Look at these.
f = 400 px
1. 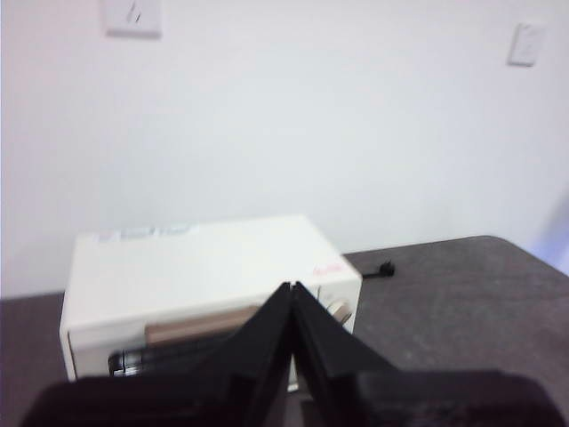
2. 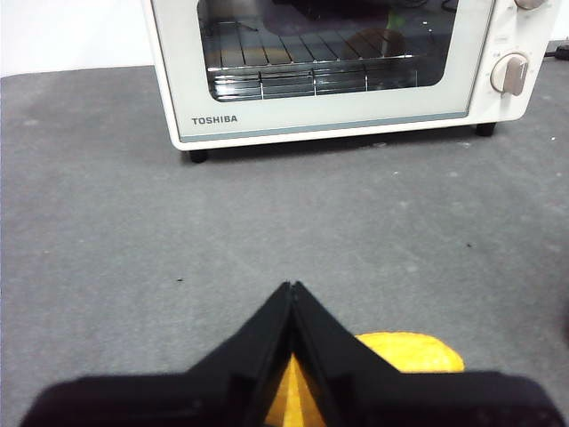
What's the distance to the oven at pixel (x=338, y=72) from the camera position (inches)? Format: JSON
{"value_in": 14.8}
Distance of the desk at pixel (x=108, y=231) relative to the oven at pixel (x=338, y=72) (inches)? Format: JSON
{"value_in": 9.8}
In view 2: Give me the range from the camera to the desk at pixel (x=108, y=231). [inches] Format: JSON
{"value_in": 13.2}
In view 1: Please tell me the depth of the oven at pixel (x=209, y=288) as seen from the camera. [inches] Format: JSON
{"value_in": 19.3}
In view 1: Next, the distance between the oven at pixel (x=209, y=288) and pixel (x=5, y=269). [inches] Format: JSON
{"value_in": 19.8}
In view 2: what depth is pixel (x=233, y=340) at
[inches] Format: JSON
{"value_in": 3.6}
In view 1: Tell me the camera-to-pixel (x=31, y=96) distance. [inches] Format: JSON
{"value_in": 25.7}
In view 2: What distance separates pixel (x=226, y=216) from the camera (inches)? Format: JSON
{"value_in": 13.7}
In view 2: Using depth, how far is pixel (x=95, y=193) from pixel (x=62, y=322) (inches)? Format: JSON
{"value_in": 6.0}
